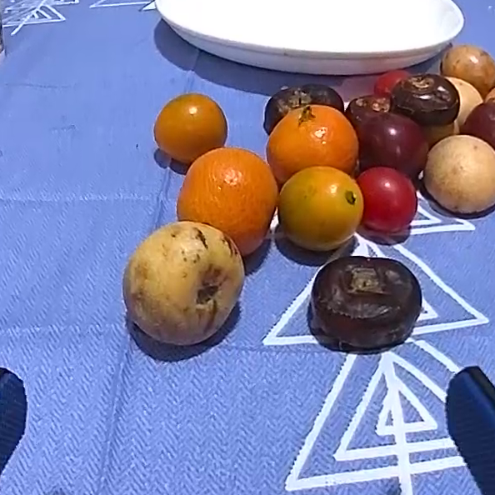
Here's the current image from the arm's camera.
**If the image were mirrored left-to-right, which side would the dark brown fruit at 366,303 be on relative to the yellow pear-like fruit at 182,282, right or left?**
left

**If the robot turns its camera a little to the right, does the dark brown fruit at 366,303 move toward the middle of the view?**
yes

